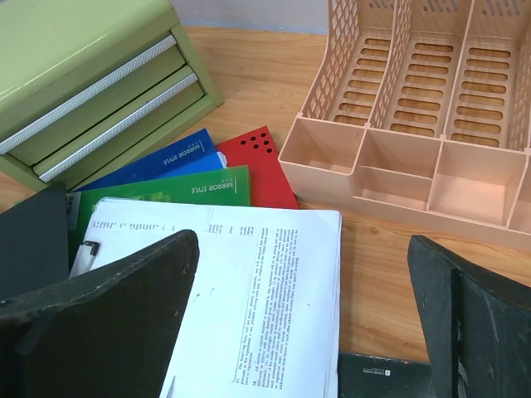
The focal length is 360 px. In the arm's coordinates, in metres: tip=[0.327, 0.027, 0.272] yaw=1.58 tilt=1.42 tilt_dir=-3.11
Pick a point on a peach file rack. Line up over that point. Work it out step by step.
Peach file rack: pixel (406, 152)
Where the gripper would land: (345, 341)
Offset right in the image ≈ 0.080 m
Offset up in the image ≈ 0.185 m
Image right, in the arm's axes = (cos(yaw), sin(yaw)) = (cos(1.58), sin(1.58)) = (-0.009, 1.000)
Image up, in the arm's axes = (-sin(yaw), cos(yaw)) = (-1.000, -0.009)
Move = offset right * image right + offset up * image up = 0.080 * (-0.009, 1.000) + 0.185 * (-1.000, -0.009) = (-0.186, 0.078) m
Goal = tip + move = (0.327, 0.027) + (-0.186, 0.078) = (0.141, 0.105) m
Length of the move = sqrt((-0.186)^2 + 0.078^2) = 0.202 m
Lined up before the move (within 0.02 m)? 0.202 >= 0.02, so no
